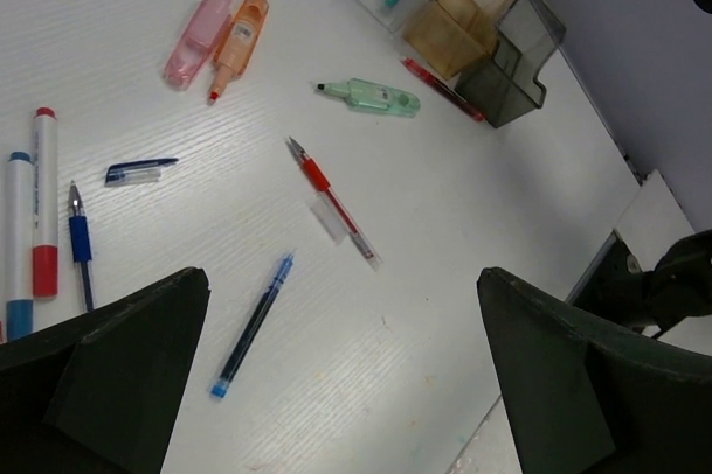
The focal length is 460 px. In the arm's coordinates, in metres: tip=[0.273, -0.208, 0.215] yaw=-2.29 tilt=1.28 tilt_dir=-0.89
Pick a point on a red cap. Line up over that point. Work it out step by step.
Red cap: pixel (46, 253)
Spot straight below the gripper: (205, 337)
Offset right in the image ≈ -0.103 m
Offset up in the image ≈ 0.043 m
Image right, in the arm's axes = (cos(yaw), sin(yaw)) = (cos(-2.29), sin(-2.29)) = (-0.659, -0.752)
Image up, in the arm's axes = (-sin(yaw), cos(yaw)) = (0.752, -0.659)
Move = offset right * image right + offset up * image up = -0.103 * (-0.659, -0.752) + 0.043 * (0.752, -0.659) = (0.100, 0.049) m
New position = tip + move = (0.273, -0.208) + (0.100, 0.049) = (0.373, -0.159) m
Length of the move = sqrt(0.100^2 + 0.049^2) = 0.111 m
Lined up already (within 0.02 m)? 0.111 >= 0.02, so no
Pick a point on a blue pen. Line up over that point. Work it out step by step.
Blue pen: pixel (233, 364)
Spot straight below the gripper: (205, 337)
Offset right in the image ≈ 0.019 m
Offset up in the image ≈ -0.018 m
Image right, in the arm's axes = (cos(yaw), sin(yaw)) = (cos(-2.29), sin(-2.29)) = (-0.659, -0.752)
Image up, in the arm's axes = (-sin(yaw), cos(yaw)) = (0.752, -0.659)
Move = offset right * image right + offset up * image up = 0.019 * (-0.659, -0.752) + (-0.018) * (0.752, -0.659) = (-0.026, -0.002) m
New position = tip + move = (0.273, -0.208) + (-0.026, -0.002) = (0.247, -0.210) m
Length of the move = sqrt((-0.026)^2 + (-0.002)^2) = 0.026 m
Lined up already (within 0.02 m)? 0.026 >= 0.02, so no
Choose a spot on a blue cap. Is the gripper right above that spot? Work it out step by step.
Blue cap: pixel (20, 319)
Spot straight below the gripper: (205, 337)
Offset right in the image ≈ -0.108 m
Offset up in the image ≈ 0.004 m
Image right, in the arm's axes = (cos(yaw), sin(yaw)) = (cos(-2.29), sin(-2.29)) = (-0.659, -0.752)
Image up, in the arm's axes = (-sin(yaw), cos(yaw)) = (0.752, -0.659)
Move = offset right * image right + offset up * image up = -0.108 * (-0.659, -0.752) + 0.004 * (0.752, -0.659) = (0.074, 0.079) m
New position = tip + move = (0.273, -0.208) + (0.074, 0.079) = (0.347, -0.129) m
Length of the move = sqrt(0.074^2 + 0.079^2) = 0.108 m
Lined up (within 0.02 m)? 0.108 >= 0.02, so no
